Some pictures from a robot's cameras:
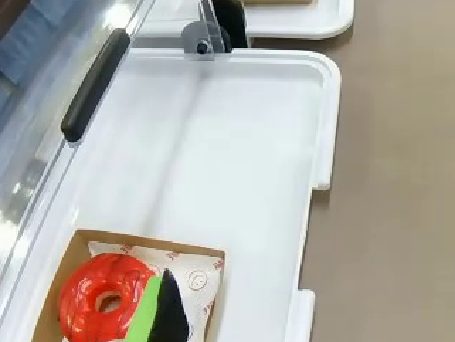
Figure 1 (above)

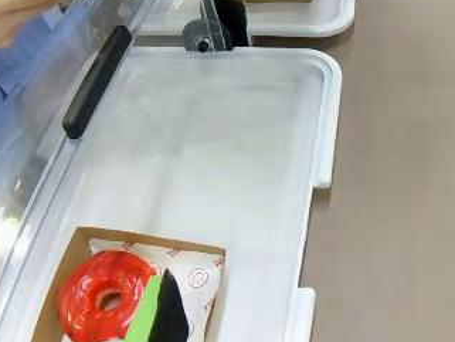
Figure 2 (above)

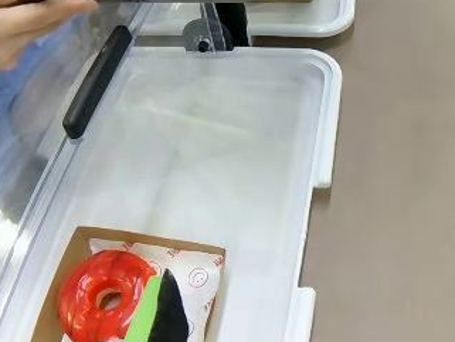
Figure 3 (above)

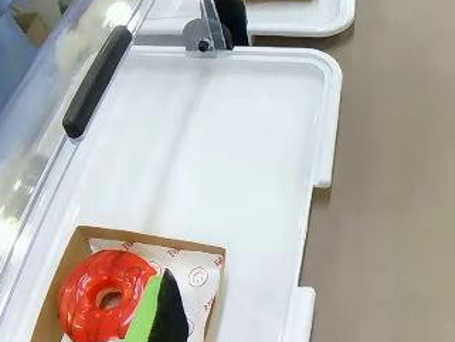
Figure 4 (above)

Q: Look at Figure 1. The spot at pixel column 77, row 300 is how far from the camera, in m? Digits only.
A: 0.394
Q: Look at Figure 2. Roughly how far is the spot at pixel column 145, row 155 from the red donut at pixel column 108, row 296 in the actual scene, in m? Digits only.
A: 0.156
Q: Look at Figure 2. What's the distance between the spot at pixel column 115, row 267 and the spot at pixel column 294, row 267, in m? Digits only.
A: 0.147
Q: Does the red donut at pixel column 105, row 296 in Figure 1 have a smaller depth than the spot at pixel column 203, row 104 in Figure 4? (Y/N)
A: Y.
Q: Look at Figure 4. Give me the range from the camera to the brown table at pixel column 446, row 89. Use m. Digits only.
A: 0.554
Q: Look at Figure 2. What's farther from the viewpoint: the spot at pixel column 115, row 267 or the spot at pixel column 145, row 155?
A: spot at pixel column 145, row 155
